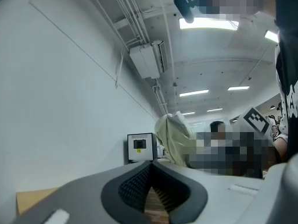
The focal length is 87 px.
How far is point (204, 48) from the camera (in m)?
1.971
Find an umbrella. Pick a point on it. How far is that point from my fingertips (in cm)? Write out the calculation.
Where the fingertips would meet: pixel (156, 157), depth ≈ 11.0 cm
Umbrella: pixel (173, 140), depth ≈ 16.5 cm
Ahead = object depth - fingertip depth = 16.5 - 11.0 = 5.5 cm
Right of the fingertips ≈ 3.7 cm
Down from the fingertips ≈ -1.0 cm
Distance = √(ahead² + right² + down²) = √(5.5² + 3.7² + (-1.0)²) = 6.7 cm
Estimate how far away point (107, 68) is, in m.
1.219
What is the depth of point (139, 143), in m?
1.304
